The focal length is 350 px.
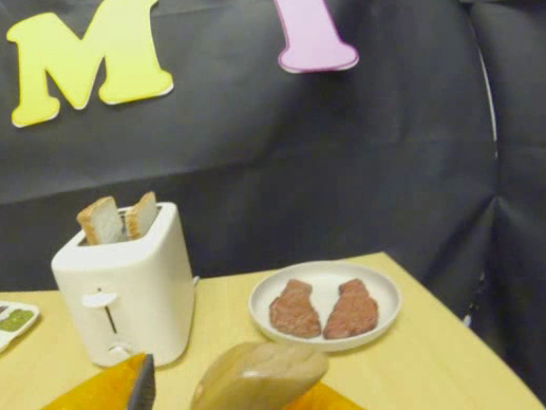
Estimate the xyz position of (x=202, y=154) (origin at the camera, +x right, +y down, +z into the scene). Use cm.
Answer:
(-13.2, -10.9, 62.8)

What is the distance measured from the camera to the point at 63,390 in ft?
0.917

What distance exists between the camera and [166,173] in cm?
62.3

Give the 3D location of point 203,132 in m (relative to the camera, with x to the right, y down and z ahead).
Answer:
(-0.128, -0.157, 0.620)

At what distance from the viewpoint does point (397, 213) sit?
725mm

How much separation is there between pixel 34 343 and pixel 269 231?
1.623 feet

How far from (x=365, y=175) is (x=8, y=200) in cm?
75.7

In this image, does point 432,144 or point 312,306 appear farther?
point 432,144

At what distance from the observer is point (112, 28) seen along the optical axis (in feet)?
1.825

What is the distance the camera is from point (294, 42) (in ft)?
1.977

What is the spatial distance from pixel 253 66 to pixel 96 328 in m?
0.571

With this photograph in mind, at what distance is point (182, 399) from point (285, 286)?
0.263 meters

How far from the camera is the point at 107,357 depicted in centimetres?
32.3

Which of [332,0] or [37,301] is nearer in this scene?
[37,301]

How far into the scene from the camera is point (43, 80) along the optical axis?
1.769 ft

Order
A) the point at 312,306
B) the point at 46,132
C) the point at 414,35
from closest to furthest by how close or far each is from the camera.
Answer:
the point at 312,306
the point at 46,132
the point at 414,35

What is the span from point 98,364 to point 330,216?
1.741ft

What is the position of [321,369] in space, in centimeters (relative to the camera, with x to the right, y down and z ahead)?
(1.7, 5.4, 8.9)

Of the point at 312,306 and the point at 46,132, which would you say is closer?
the point at 312,306

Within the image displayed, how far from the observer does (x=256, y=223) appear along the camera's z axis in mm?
678

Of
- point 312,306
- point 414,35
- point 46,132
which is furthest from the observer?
point 414,35

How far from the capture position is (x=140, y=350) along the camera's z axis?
328 mm

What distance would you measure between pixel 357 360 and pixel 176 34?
27.27 inches
